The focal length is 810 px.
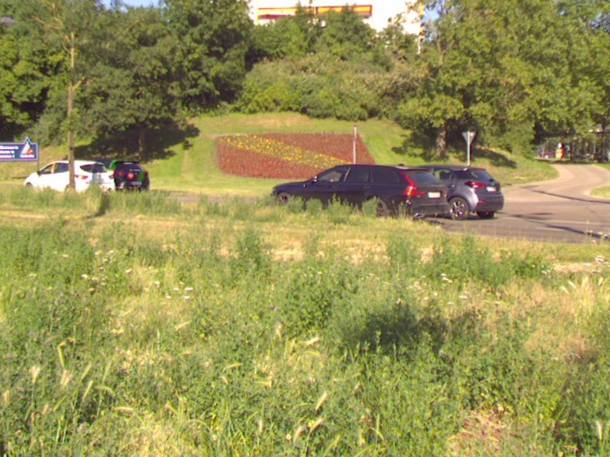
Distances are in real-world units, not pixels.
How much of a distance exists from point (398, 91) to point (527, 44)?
22837 mm

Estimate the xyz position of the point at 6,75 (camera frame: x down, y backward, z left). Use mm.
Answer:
(-9882, -52697, 19954)

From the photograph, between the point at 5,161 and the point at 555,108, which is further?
the point at 555,108

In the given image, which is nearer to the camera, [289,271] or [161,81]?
[289,271]

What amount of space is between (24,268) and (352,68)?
165ft

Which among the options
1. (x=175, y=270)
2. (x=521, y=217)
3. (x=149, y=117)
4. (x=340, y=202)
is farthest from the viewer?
(x=149, y=117)

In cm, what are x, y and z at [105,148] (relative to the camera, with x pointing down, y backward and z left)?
(-487, -5061, 1258)

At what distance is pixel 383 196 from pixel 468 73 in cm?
2745

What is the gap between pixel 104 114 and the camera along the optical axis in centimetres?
4199

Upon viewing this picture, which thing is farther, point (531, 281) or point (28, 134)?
point (28, 134)

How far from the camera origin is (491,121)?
47.8 meters

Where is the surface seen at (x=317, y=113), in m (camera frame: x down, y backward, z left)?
(-7.36, -52.81, -0.78)

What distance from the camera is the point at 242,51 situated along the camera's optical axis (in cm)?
5295

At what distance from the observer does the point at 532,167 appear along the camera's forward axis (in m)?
56.4

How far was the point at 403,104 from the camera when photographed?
176 feet

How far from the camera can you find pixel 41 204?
2076cm

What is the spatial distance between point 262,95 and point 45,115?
14.8m

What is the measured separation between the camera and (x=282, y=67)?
184ft

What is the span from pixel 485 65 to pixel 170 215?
31.6 meters

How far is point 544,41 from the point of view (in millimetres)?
71294

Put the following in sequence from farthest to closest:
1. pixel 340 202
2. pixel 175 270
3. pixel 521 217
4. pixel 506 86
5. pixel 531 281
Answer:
pixel 506 86 > pixel 521 217 > pixel 340 202 > pixel 175 270 > pixel 531 281

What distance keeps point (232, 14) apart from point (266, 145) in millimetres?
8967

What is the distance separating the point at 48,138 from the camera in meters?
46.7
